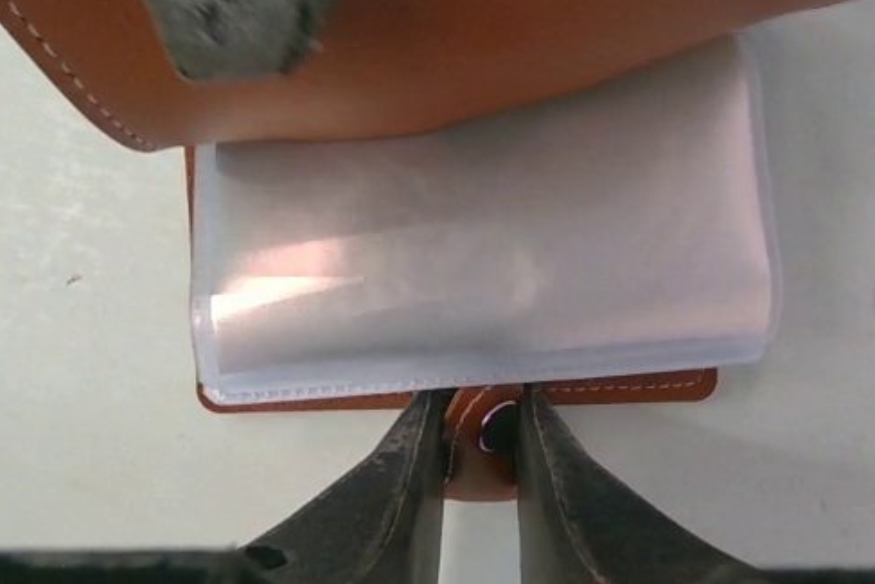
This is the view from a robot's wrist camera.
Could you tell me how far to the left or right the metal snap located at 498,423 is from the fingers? 0.3 centimetres right
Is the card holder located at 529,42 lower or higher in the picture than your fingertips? higher
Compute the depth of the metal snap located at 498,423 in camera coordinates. 14.0 centimetres
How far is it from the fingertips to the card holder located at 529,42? 7.8 centimetres
